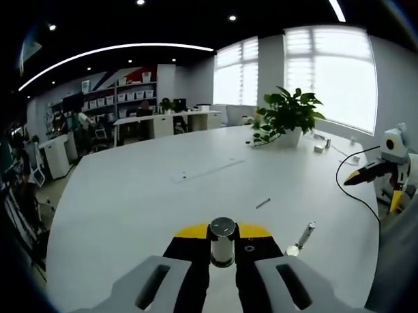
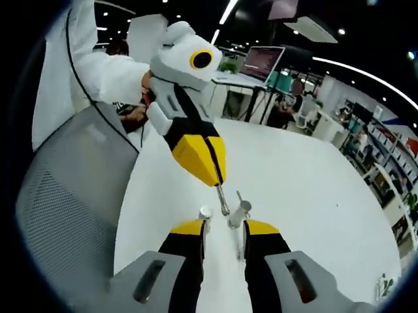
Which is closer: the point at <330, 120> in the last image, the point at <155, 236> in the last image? the point at <155, 236> in the last image
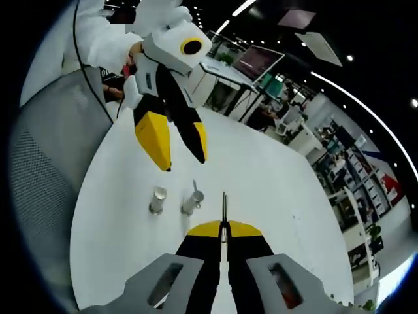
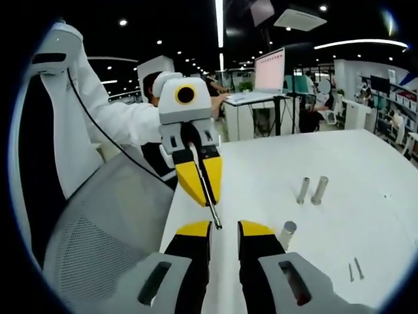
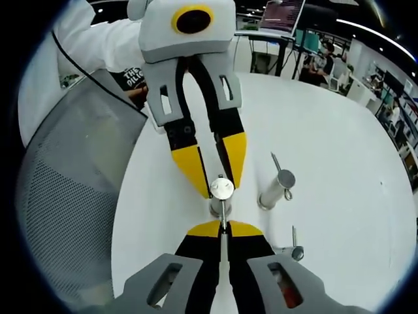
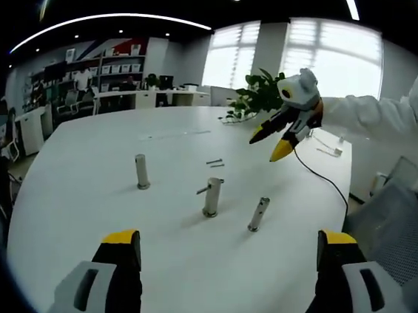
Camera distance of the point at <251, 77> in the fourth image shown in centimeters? approx. 457.8 centimetres
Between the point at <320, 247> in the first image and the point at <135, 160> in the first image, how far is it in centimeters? approx. 70.5 centimetres
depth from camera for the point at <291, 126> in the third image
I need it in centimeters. approx. 305.1 centimetres
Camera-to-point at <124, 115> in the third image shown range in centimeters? approx. 31.3 centimetres
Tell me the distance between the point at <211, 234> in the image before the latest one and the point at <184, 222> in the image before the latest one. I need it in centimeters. approx. 8.4 centimetres
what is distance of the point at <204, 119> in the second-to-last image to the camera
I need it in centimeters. approx. 26.1 centimetres
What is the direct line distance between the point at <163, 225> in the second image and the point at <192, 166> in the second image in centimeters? approx. 15.5 centimetres
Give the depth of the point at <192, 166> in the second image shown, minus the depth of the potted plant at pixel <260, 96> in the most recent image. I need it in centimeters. -69.2 centimetres
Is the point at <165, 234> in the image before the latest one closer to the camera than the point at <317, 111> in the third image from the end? yes
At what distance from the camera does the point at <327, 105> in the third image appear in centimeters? approx. 404.0 centimetres
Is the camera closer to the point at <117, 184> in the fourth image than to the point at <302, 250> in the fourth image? no
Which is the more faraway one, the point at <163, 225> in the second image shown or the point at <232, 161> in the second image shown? the point at <232, 161> in the second image shown
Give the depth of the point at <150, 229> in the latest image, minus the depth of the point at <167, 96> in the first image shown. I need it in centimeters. -460.4 centimetres
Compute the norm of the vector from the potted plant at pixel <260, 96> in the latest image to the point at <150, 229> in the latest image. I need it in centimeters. approx. 84.1 centimetres
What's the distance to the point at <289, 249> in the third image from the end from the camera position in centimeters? approx. 17.3 centimetres
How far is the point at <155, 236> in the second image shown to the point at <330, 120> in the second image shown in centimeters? approx. 356.0 centimetres
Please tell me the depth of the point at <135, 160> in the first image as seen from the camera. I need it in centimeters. approx. 59.1 centimetres
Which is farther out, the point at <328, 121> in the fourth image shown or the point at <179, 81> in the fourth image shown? the point at <328, 121> in the fourth image shown
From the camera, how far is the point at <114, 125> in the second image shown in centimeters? approx. 24.4 centimetres
